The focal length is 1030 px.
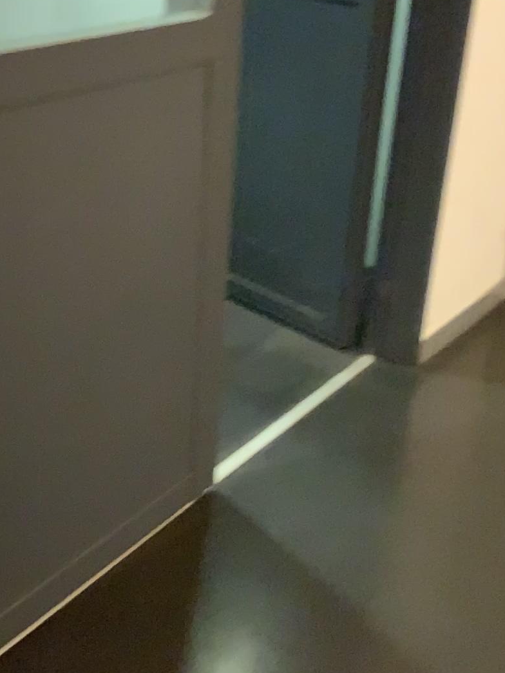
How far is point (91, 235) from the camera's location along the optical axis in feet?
5.59

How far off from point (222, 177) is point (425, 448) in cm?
93

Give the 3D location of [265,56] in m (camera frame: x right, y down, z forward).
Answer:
(0.04, -0.79, 2.93)

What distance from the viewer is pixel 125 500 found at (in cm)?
202

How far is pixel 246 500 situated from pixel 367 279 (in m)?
0.93

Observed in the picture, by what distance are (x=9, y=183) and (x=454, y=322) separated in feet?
6.09

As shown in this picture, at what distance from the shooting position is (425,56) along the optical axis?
8.75ft

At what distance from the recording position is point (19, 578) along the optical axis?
1.81m

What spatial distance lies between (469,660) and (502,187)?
63.9 inches

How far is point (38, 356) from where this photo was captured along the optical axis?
5.50 feet

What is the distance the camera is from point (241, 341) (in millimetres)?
2968

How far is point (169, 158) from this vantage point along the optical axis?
183 cm

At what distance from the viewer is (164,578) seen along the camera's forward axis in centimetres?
203

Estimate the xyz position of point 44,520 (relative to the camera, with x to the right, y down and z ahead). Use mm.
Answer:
(-371, 327, 1819)

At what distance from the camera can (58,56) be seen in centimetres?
150

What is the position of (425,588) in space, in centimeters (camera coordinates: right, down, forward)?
(34, 50, 206)
